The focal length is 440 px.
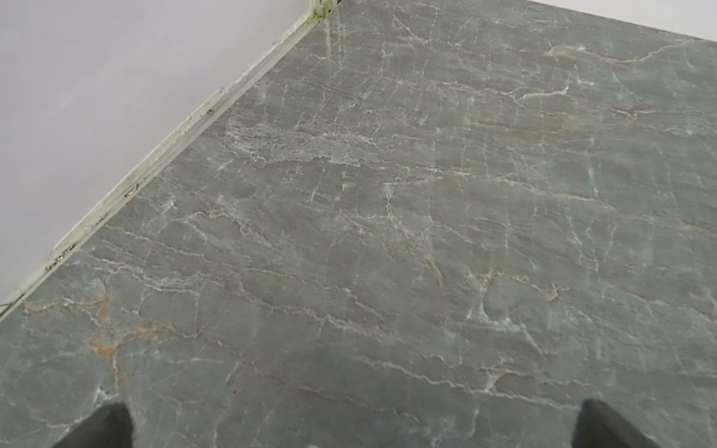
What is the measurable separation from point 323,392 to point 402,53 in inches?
9.91

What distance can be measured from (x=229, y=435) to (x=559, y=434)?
13.5 centimetres

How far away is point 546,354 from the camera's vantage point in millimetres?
212

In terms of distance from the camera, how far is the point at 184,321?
0.22 metres

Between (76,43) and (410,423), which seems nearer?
(410,423)

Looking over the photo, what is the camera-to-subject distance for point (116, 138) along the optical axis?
287 millimetres

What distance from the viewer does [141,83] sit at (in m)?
0.29

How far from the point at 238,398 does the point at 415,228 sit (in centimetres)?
12.0

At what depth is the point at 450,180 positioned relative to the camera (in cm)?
27.2

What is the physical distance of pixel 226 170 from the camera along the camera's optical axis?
10.80 inches

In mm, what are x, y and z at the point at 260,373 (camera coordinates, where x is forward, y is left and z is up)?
(205, 44, -62)

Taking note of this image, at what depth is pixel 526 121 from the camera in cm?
30.4

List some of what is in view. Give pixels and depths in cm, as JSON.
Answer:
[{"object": "tabletop", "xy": [526, 198], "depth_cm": 26.5}]

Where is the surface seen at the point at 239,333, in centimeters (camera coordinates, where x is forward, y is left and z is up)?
(21.5, 5.7, -4.8)

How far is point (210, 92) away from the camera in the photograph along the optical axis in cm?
35.7

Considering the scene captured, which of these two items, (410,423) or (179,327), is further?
(179,327)

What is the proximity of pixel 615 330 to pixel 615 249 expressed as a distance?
0.05 meters

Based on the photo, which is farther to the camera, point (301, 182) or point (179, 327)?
point (301, 182)
